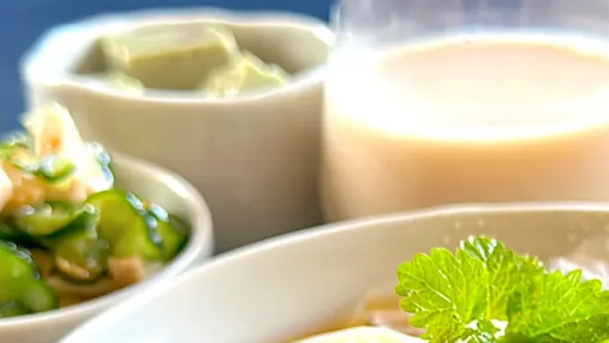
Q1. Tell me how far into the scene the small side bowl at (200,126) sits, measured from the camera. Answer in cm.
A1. About 48.3 centimetres from the camera.

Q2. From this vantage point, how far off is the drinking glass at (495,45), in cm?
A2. 47.9 centimetres from the camera.

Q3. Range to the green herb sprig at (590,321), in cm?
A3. Roughly 38.4 centimetres from the viewpoint.

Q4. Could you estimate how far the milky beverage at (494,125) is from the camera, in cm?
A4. 46.6 centimetres from the camera.

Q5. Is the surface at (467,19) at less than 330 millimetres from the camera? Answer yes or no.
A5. No.

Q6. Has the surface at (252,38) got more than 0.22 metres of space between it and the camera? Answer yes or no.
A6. Yes.

